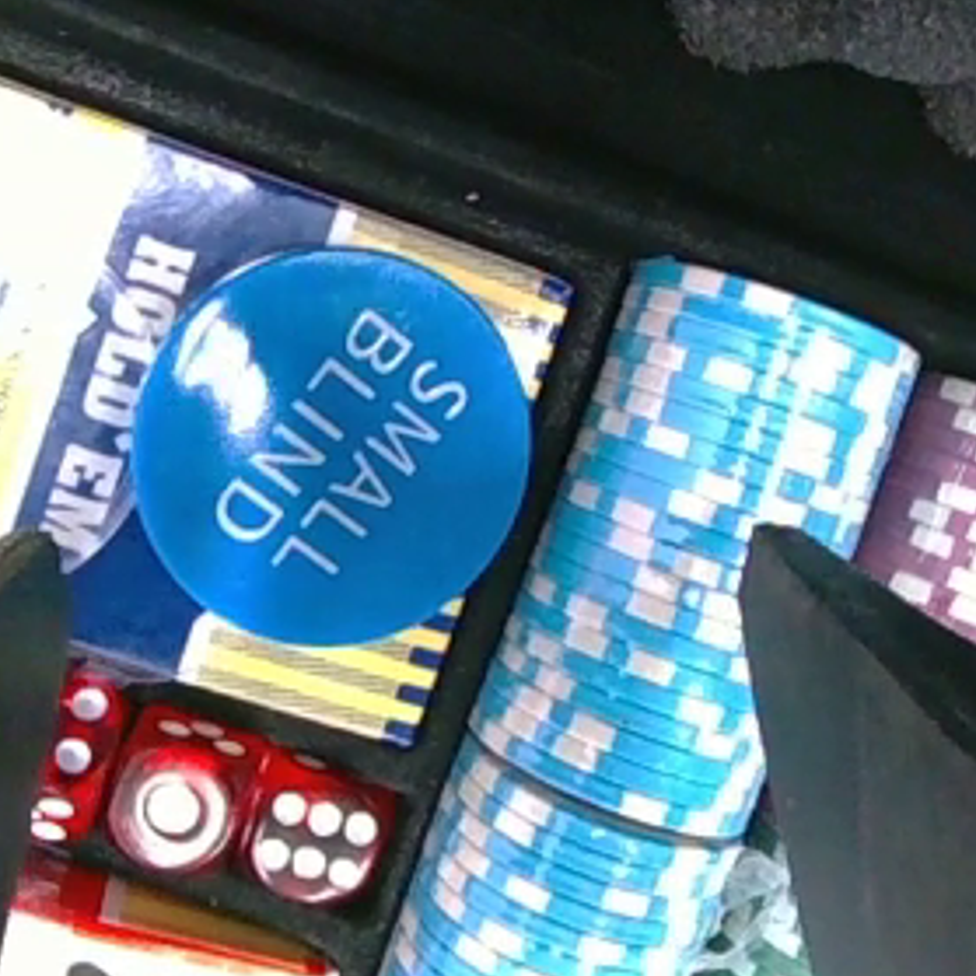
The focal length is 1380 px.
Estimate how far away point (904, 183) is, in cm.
17.1
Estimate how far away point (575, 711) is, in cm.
17.0
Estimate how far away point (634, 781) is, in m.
0.168
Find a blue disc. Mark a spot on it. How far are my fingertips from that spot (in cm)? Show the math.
Where the fingertips would meet: pixel (404, 566), depth ~ 14.9 cm
Blue disc: pixel (330, 439), depth ~ 16.1 cm
Forward = object depth - fingertip depth = 16.1 - 14.9 = 1.2 cm
Right of the fingertips ~ -0.9 cm
Down from the fingertips ~ -1.3 cm
Distance = sqrt(forward**2 + right**2 + down**2) = sqrt(1.2**2 + (-0.9)**2 + (-1.3)**2) = 2.0 cm
